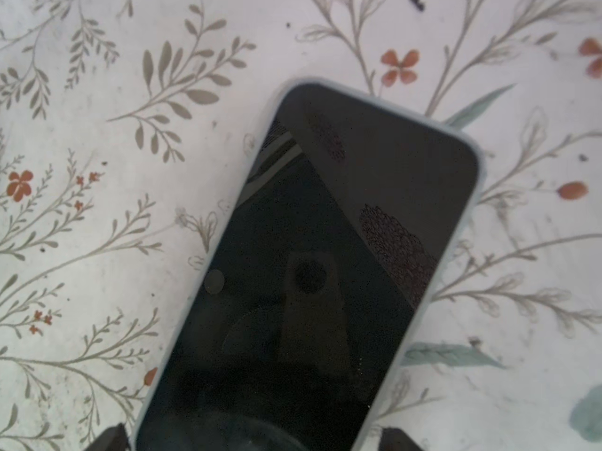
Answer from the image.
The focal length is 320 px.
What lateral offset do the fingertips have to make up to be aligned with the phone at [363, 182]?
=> Right: 0.038 meters
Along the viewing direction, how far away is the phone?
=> Around 0.113 meters
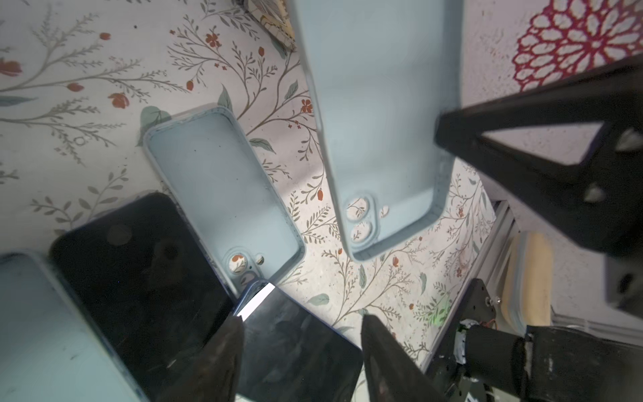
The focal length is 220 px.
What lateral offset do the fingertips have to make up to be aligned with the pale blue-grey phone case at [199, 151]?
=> Left: 0.086 meters
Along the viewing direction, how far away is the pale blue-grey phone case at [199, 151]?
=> Around 0.183 meters
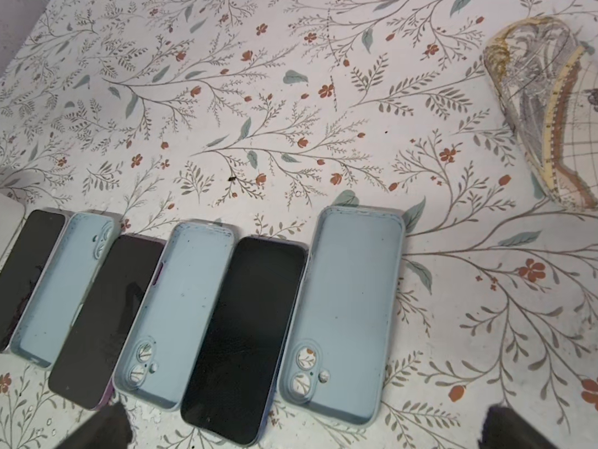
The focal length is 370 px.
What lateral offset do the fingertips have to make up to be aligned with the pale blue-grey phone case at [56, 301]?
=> Left: 0.270 meters
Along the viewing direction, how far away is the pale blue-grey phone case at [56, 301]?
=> Around 0.393 meters
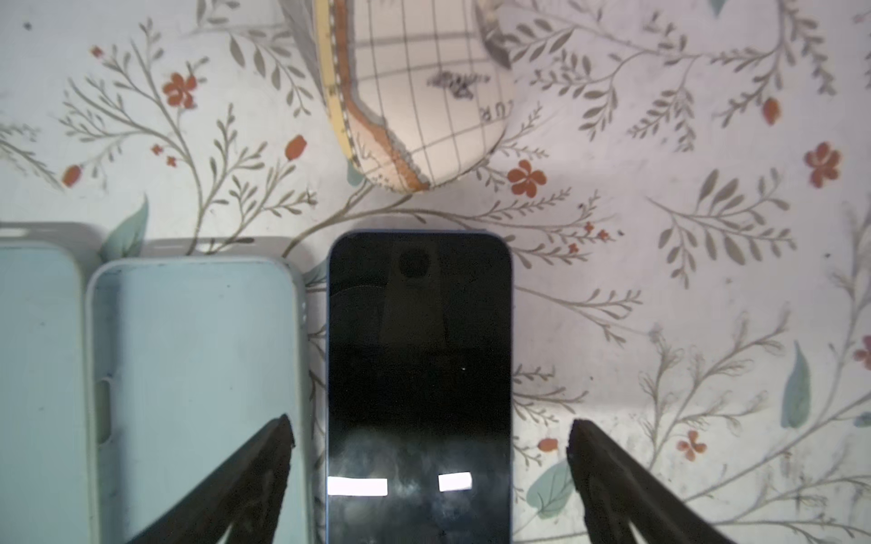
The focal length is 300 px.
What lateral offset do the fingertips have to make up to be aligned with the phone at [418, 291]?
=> Left: 0.006 meters
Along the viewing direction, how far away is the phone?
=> Around 0.121 meters
